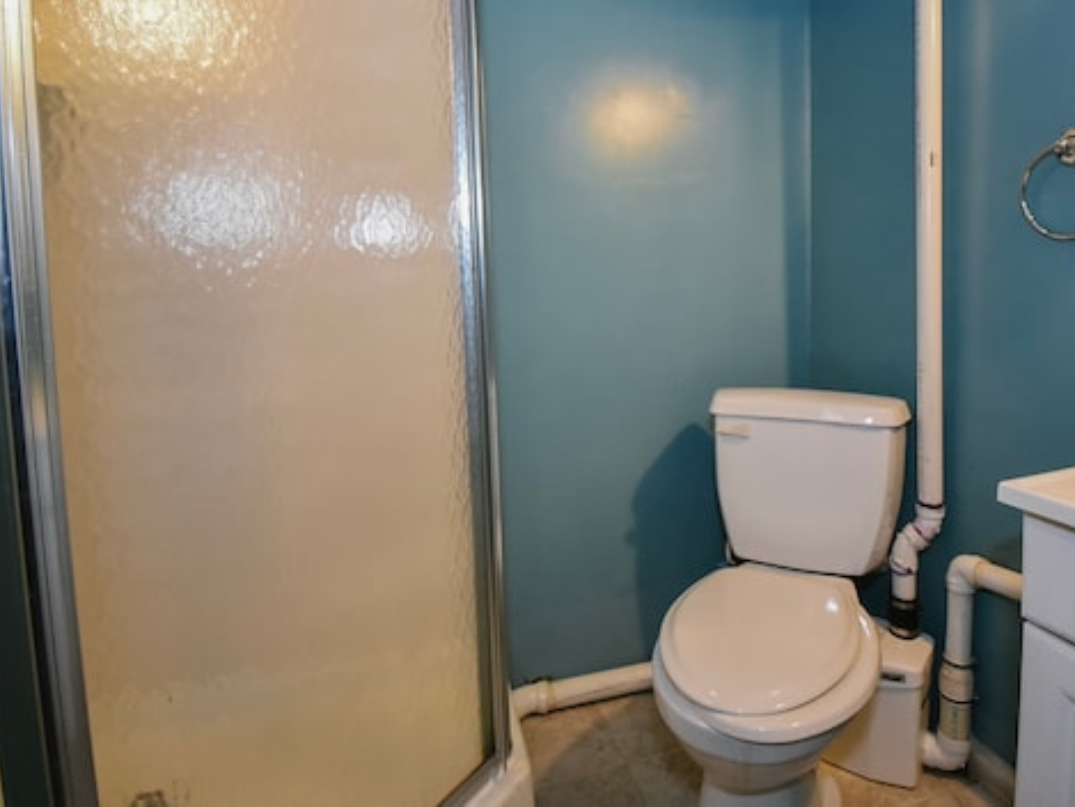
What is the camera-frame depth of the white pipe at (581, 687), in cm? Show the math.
Edge pixels: (511, 704), (651, 672)
True span across the view ≈ 36.9 cm
Span in the image = √((651 - 511)² + (704 - 672)²) = 144 px
Focal length ≈ 630 px
Depth = focal length × true span / span in the image = 630 × 36.9 / 144 = 161.4 cm
